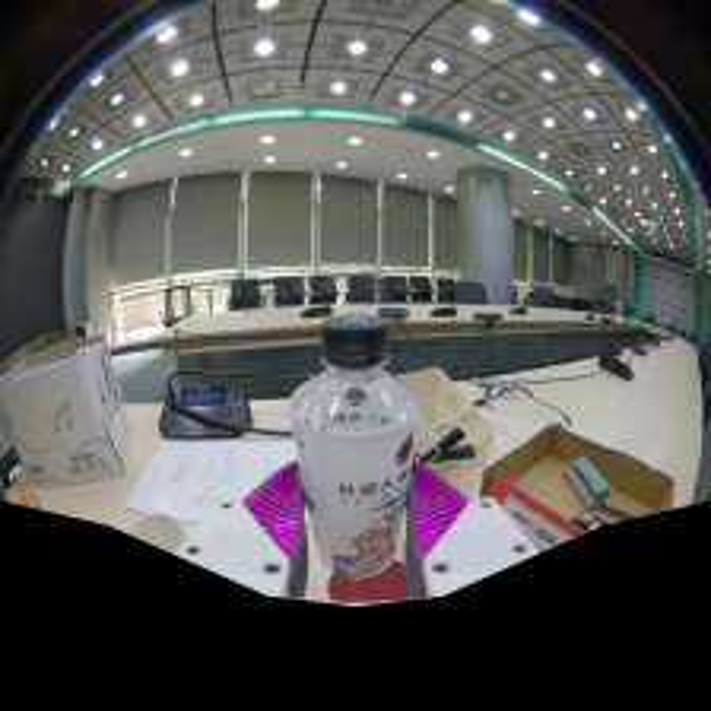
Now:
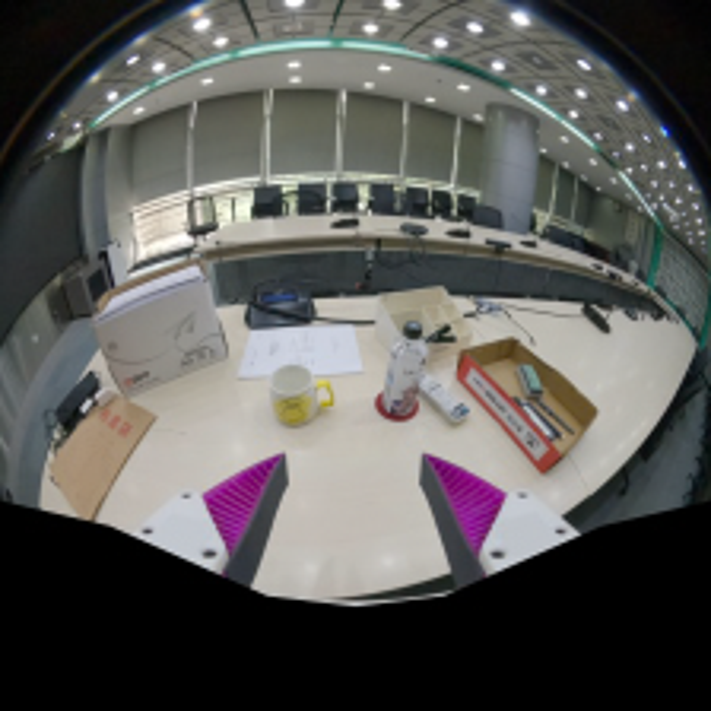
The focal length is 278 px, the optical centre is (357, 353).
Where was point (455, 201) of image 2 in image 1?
[434, 286]
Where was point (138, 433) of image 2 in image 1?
out of view
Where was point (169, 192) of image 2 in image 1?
[148, 277]
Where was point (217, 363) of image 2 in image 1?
[112, 479]
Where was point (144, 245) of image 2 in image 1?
[124, 332]
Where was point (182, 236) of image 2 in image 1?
[160, 327]
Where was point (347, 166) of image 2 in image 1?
[325, 258]
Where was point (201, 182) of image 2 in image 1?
[179, 270]
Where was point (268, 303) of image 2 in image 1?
[188, 403]
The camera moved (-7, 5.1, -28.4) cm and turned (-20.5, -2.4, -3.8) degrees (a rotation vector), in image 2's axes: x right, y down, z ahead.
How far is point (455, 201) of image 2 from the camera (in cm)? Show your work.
In image 1: (434, 286)
Lens distortion: too large to triangulate
Estimated depth ≈ 547.8 cm
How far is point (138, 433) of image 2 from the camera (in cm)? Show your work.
In image 1: out of view, so can't triangulate
Estimated depth ≈ 43.1 cm
